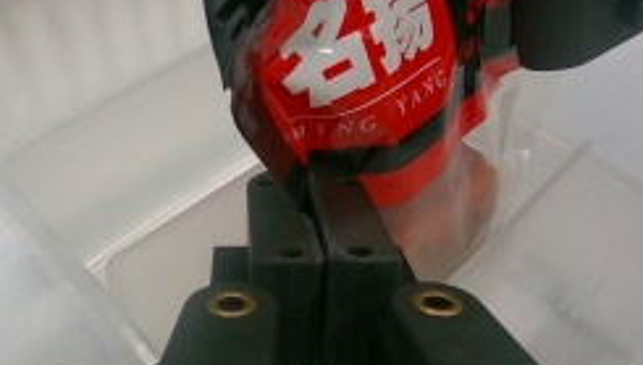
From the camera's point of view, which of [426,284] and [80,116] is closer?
[426,284]

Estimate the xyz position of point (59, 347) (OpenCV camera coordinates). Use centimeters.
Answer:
(-8.7, 5.5, 17.7)

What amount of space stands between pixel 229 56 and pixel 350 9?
0.90 inches

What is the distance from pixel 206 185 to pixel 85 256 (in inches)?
2.19

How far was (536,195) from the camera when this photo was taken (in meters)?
0.244

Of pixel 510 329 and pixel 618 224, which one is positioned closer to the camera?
pixel 510 329

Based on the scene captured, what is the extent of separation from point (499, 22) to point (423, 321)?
81 millimetres

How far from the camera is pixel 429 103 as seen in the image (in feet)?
0.374

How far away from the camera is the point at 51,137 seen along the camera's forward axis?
19.1 cm

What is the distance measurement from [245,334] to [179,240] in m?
0.150

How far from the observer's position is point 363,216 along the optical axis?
9.4 centimetres

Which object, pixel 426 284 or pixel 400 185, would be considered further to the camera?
pixel 400 185

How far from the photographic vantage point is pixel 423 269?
0.424 ft

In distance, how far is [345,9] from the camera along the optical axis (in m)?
0.103

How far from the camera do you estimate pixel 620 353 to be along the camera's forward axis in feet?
0.647

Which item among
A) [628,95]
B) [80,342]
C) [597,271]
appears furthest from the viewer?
[628,95]

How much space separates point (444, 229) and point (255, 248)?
0.191 feet

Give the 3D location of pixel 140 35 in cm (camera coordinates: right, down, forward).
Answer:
(-6.6, -5.3, 20.5)

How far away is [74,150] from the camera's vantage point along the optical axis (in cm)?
19.5

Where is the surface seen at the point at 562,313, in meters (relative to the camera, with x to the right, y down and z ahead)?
(0.084, 0.046, 0.206)

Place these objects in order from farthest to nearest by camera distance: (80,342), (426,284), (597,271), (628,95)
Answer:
(628,95) → (597,271) → (80,342) → (426,284)

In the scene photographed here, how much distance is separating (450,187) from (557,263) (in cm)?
11.7

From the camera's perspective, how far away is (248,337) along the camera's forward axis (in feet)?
0.222
